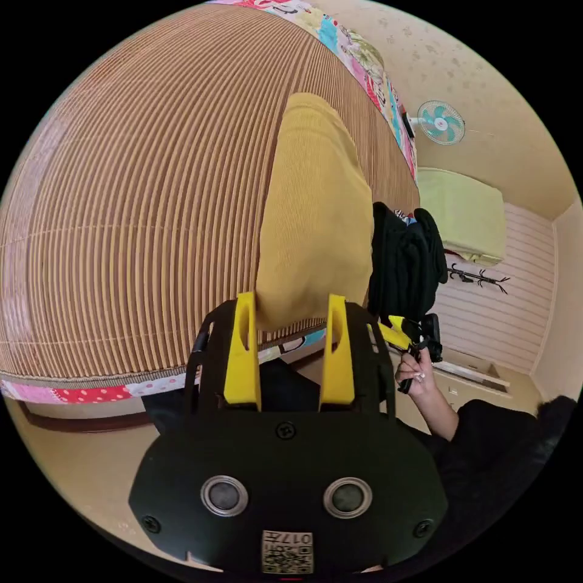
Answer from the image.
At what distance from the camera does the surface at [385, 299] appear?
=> The camera is 20 inches from the surface at [385, 299].
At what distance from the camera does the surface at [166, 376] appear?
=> The camera is 6 inches from the surface at [166, 376].
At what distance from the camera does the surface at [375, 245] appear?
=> The camera is 17 inches from the surface at [375, 245].
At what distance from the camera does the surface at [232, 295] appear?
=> The camera is 8 inches from the surface at [232, 295].
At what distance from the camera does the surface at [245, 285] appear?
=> The camera is 8 inches from the surface at [245, 285].
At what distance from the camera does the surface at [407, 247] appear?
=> The camera is 17 inches from the surface at [407, 247].
